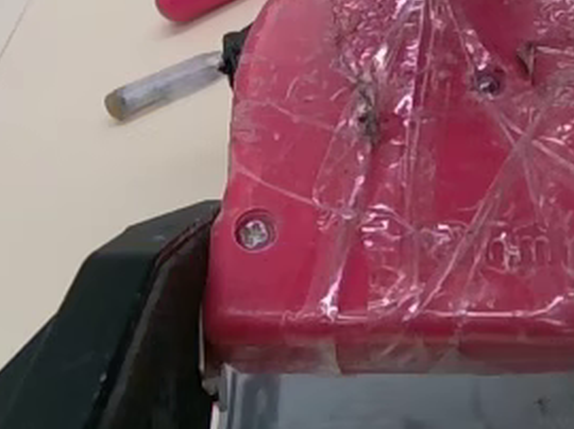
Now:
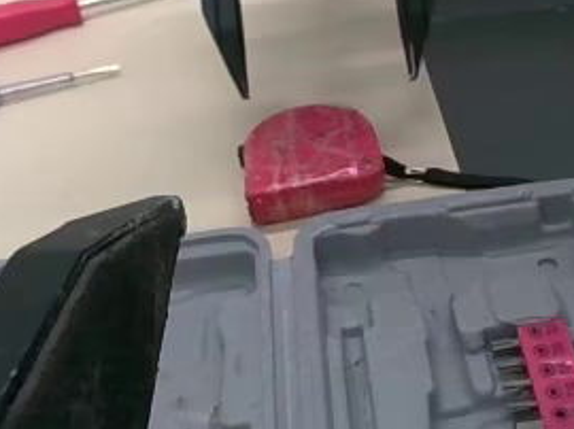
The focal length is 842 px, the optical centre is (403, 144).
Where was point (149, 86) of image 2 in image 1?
hidden
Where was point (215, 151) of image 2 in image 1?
hidden
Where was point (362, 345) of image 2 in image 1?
out of view
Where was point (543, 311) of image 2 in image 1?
out of view
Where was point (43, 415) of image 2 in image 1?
on the gripper
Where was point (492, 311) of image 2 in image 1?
out of view
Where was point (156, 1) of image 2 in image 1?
out of view
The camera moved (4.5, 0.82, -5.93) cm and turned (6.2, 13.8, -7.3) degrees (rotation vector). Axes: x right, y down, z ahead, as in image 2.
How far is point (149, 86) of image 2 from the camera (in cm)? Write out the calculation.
In image 1: hidden, so can't triangulate
Depth by eye: about 42.5 cm
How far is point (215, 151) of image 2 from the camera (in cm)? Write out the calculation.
In image 1: hidden, so can't triangulate
Depth by eye: about 38.1 cm
